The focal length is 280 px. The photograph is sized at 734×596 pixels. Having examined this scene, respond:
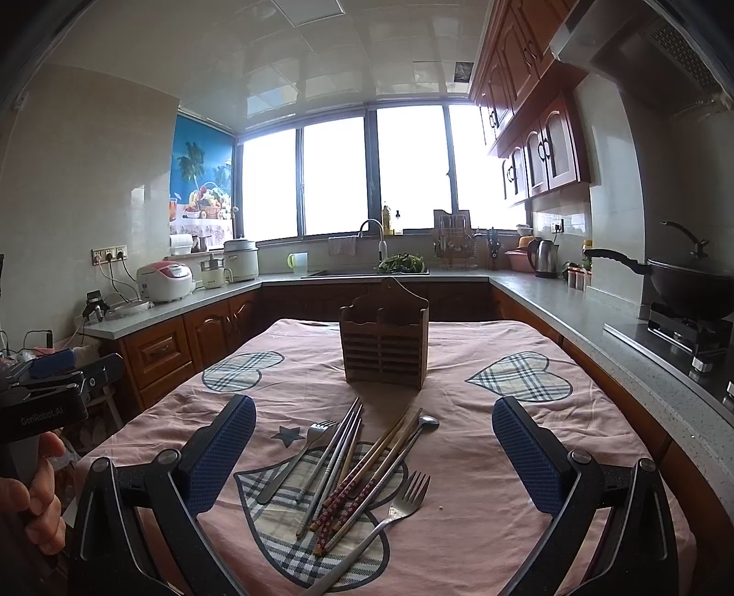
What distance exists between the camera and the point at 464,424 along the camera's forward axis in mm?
355

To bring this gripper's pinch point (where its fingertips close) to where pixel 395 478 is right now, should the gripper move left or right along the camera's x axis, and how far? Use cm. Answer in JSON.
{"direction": "right", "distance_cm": 2.3}

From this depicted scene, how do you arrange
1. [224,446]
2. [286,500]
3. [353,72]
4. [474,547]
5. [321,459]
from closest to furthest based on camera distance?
[224,446], [474,547], [286,500], [321,459], [353,72]

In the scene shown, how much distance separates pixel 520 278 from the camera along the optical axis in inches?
54.44

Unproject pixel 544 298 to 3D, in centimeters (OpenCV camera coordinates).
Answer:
(61.1, -5.9, 87.7)

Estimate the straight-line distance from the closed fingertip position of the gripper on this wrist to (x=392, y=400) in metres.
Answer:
0.32

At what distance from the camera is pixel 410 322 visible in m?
0.49

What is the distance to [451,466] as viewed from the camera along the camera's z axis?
280mm

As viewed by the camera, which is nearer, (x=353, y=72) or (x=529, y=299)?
(x=529, y=299)

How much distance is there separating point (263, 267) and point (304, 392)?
2119 mm

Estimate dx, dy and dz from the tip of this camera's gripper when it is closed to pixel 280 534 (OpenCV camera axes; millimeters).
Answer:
(-86, 167, 64)

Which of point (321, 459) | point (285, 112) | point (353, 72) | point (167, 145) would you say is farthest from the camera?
point (285, 112)

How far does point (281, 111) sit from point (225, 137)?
0.60m

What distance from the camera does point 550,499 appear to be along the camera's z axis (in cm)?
5.6

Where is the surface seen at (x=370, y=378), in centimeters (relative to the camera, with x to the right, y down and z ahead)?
(-0.4, 11.3, 49.4)

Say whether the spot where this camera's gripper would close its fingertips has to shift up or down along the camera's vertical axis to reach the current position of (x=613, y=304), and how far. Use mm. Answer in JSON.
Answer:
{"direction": "up", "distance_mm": 72}

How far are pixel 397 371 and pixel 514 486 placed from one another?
280 millimetres

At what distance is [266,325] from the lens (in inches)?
70.86

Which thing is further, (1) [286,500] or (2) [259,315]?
(2) [259,315]

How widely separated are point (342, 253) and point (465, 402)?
1.87m

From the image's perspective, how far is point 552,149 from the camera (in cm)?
94.8

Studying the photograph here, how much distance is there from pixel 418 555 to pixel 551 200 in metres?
1.94

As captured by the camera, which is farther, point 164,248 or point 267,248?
point 267,248

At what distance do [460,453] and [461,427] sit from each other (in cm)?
5.4

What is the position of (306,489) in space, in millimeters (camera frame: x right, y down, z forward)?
(-72, 189, 256)

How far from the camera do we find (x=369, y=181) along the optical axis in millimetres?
2167

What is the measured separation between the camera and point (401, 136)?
6.715 ft
